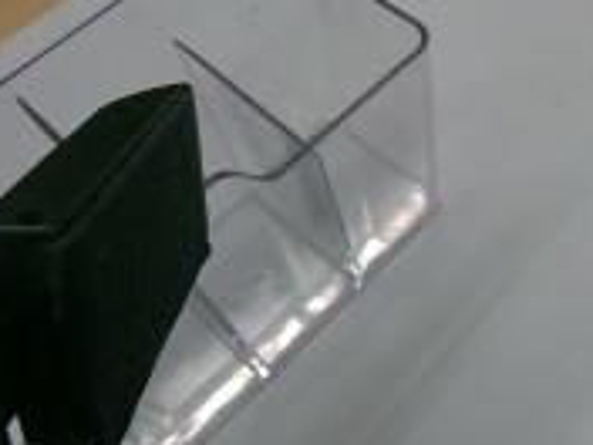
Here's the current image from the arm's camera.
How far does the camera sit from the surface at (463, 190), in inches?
10.0 in

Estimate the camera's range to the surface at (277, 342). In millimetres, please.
239 mm

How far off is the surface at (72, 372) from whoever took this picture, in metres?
0.076 m

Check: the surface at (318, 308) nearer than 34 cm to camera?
Yes

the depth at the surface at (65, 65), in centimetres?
18.9 cm

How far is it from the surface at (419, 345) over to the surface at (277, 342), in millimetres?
45 mm

